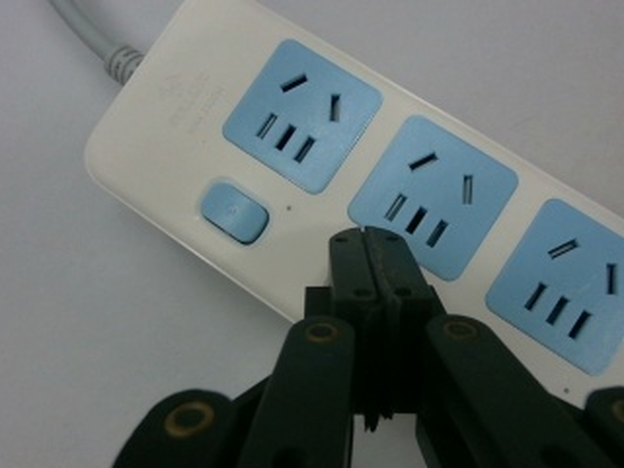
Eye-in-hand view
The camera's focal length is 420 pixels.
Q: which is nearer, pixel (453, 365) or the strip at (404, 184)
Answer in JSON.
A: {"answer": "pixel (453, 365)"}
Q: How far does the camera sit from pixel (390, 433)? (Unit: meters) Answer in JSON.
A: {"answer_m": 0.131}
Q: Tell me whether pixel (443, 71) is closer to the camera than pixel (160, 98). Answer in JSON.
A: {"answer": false}
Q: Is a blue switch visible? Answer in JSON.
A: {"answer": true}
